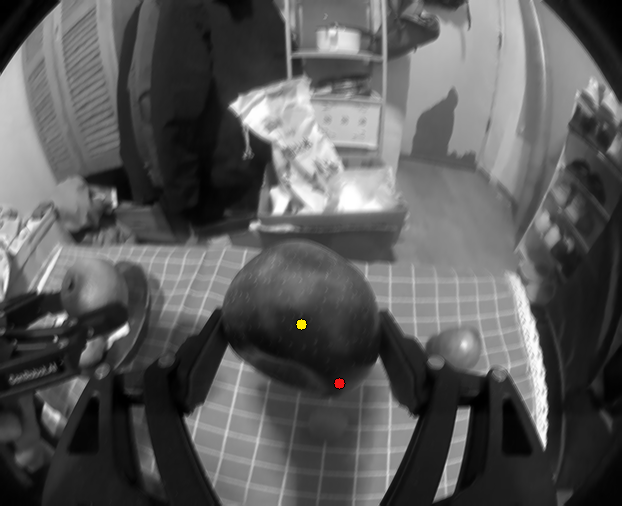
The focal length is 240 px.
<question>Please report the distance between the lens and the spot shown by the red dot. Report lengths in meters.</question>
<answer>0.084</answer>
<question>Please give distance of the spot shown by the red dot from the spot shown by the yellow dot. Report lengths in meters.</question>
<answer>0.032</answer>
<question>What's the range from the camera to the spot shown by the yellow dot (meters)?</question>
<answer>0.077</answer>
